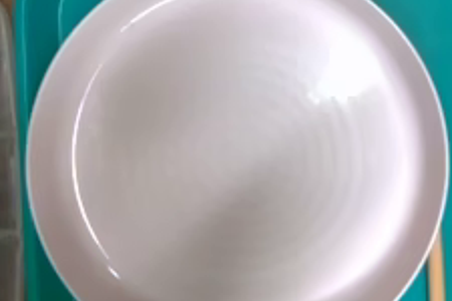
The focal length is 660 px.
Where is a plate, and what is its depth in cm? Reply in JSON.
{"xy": [238, 159], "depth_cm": 30.4}
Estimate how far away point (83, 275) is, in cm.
29.2
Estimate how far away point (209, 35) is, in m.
0.30
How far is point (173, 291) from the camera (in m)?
0.30
